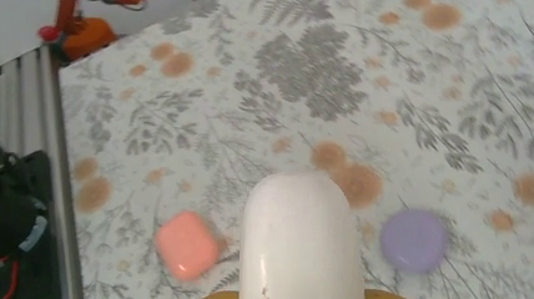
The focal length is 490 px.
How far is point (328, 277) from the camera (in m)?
0.074
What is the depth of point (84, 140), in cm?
55.0
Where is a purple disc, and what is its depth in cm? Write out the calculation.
Pixel: (414, 238)
Edges: (381, 241), (447, 241)
Size in pixels = 447 − 381 = 66 px
True size ≈ 4.8 cm
Depth = focal length × true size ÷ size in pixels = 490 × 4.8 ÷ 66 = 35.6 cm
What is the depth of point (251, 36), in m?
0.584
